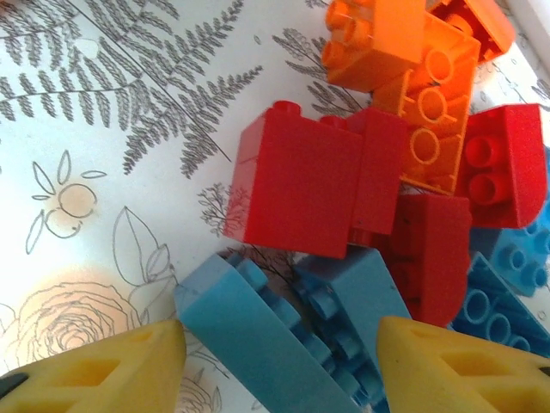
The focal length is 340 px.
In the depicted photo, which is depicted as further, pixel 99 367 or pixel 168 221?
pixel 168 221

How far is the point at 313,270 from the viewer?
113mm

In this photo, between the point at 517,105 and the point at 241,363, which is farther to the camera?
the point at 517,105

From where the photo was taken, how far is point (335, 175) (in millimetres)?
99

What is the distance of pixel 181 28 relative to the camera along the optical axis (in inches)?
4.54

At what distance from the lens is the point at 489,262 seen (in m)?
0.14

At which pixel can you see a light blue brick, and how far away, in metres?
(258, 340), 0.090 metres

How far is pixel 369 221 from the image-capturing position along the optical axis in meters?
0.10

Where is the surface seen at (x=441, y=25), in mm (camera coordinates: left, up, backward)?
(-61, 67, -124)

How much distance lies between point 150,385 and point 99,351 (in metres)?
0.01

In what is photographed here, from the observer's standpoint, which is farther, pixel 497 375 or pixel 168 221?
pixel 168 221

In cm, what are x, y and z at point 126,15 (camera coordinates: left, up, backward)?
(5.0, 6.3, -10.9)

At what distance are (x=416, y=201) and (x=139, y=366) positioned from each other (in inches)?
3.79

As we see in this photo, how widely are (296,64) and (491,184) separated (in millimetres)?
91

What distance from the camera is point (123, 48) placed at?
0.11 metres

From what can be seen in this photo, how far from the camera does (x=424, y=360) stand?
6.7cm

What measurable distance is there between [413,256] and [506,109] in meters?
0.07

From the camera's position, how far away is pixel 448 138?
0.13 m
